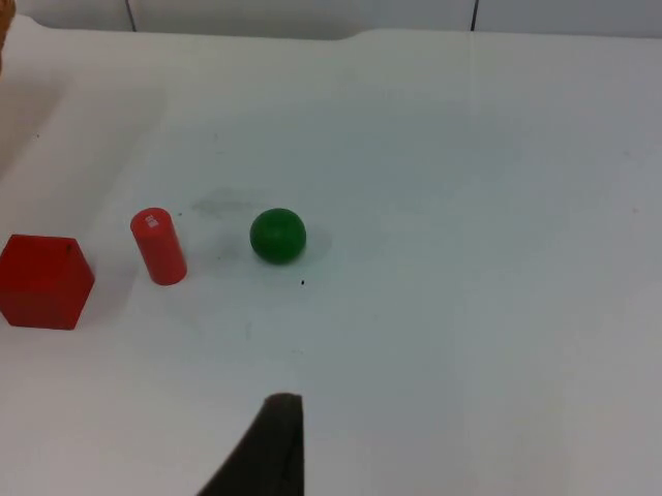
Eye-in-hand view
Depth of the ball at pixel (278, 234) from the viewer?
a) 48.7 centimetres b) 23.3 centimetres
a)

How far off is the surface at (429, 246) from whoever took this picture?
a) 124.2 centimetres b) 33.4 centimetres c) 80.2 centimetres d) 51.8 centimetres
d)

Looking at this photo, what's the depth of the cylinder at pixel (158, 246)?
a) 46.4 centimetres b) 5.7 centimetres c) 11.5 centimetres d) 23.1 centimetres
a)

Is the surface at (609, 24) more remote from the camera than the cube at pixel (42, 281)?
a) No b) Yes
b)

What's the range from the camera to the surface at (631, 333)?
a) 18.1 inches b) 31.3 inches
a)

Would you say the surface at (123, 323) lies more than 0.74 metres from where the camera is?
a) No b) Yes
a)

